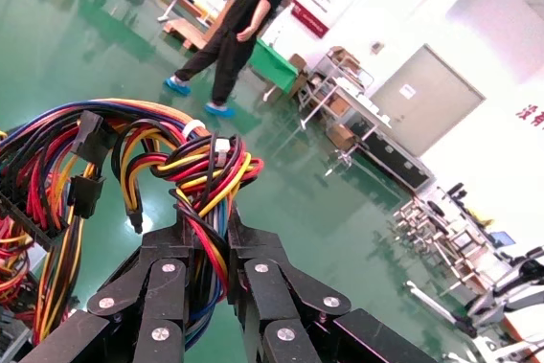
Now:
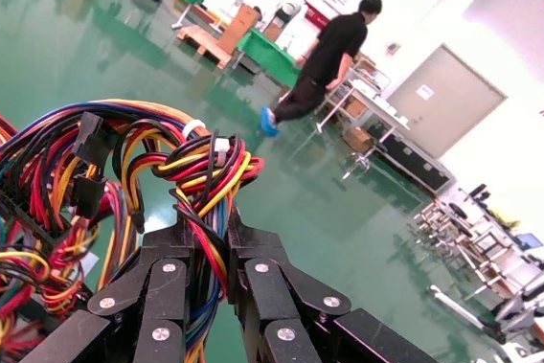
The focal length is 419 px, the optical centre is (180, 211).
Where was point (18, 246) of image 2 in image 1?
out of view
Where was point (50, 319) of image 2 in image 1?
out of view
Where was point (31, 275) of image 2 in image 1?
out of view
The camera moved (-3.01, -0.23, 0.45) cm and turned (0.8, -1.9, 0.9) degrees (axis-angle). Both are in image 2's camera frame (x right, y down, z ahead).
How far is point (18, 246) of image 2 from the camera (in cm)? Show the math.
In image 1: out of view, so can't triangulate
Depth by eye ≈ 22.2 cm
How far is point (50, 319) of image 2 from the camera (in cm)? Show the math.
In image 1: out of view, so can't triangulate
Depth by eye ≈ 28.8 cm
